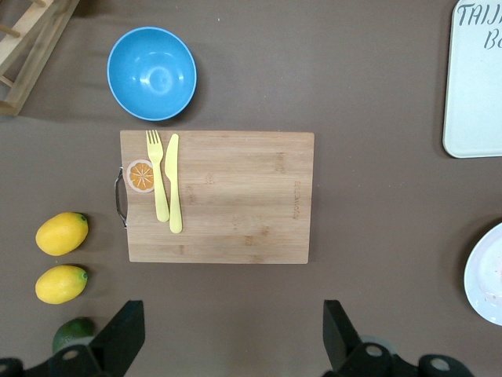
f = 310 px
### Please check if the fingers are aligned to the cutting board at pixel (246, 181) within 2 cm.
Nope

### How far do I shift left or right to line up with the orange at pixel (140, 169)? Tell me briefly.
Should be 18.4 cm to the left.

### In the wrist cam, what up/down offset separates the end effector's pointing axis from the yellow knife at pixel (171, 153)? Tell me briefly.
Jog 9.6 cm up.

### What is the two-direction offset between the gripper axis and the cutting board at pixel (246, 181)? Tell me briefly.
You'd move 0.2 cm to the left and 4.9 cm up.

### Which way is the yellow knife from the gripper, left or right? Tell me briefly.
Going by the photo, left.

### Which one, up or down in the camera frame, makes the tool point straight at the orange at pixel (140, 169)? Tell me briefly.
I'd say up.

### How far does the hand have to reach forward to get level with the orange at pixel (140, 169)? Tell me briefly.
Something like 36.0 cm.

